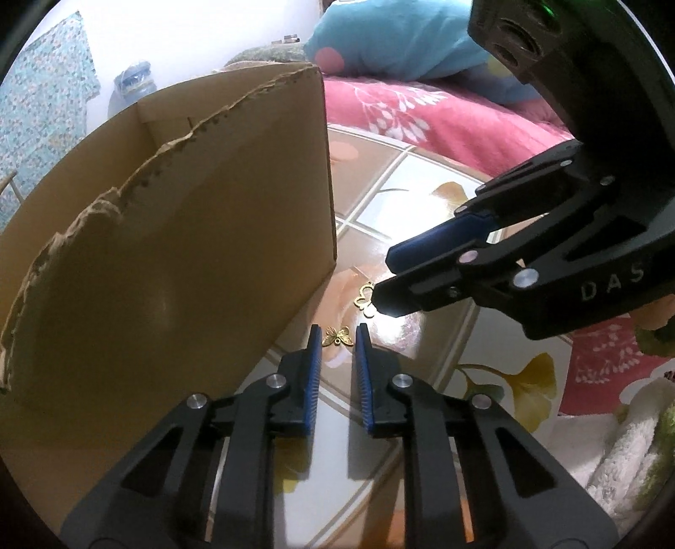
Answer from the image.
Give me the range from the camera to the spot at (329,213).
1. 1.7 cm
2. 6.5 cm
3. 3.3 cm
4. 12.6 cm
4

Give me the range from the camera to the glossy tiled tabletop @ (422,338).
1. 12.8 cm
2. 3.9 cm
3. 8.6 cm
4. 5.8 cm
1

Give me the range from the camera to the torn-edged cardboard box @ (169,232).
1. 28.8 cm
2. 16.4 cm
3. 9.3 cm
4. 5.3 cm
4

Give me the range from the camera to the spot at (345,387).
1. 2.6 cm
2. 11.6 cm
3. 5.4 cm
2

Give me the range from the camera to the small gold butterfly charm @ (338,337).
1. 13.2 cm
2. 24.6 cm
1

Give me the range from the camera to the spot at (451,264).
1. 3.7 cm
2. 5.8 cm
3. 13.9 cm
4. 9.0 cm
4

